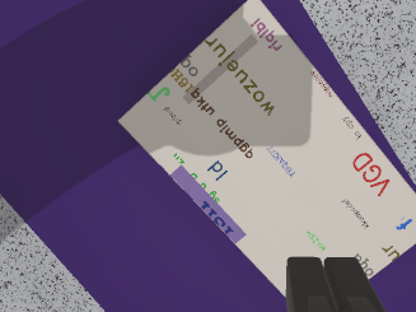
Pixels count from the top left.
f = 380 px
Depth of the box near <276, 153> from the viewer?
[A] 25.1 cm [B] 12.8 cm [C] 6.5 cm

[A] 25.1 cm

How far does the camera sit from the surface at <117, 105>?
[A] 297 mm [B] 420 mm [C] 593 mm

[A] 297 mm

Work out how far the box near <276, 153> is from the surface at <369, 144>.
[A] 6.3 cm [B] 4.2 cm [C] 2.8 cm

[A] 6.3 cm

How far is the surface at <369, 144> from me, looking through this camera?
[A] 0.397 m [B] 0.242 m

[B] 0.242 m

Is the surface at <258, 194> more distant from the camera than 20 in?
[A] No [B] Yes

[A] No

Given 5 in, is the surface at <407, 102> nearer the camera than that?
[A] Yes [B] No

[B] No

